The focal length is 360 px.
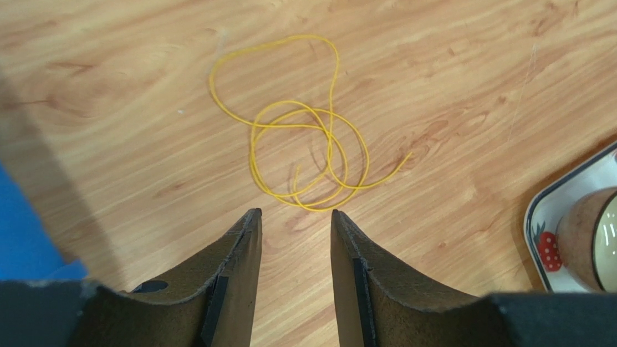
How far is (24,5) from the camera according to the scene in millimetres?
281

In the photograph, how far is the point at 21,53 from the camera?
0.919ft

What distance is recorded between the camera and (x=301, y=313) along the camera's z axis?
0.343m

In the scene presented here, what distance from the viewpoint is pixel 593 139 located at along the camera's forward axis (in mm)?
458

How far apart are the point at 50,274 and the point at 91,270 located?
0.053 metres

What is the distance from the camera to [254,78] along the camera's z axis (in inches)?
13.20

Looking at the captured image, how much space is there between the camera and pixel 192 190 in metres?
0.317

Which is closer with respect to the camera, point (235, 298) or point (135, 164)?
point (235, 298)

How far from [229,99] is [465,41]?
27.1cm

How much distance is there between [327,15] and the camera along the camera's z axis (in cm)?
35.8

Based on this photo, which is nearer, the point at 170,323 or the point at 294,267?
the point at 170,323

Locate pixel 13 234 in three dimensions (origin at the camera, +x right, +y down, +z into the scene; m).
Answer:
(-0.191, 0.039, 0.224)

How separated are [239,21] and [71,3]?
0.139 metres

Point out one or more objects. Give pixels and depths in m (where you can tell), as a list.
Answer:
- yellow cable (298, 126)
- beige bowl (608, 238)
- strawberry-patterned tray (559, 197): 0.424 m

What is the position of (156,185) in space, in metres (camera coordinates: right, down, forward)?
(-0.132, 0.011, 0.308)

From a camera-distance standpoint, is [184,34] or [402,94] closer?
[184,34]

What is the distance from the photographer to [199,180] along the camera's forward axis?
319 mm

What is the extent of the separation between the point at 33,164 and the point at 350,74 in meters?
0.292
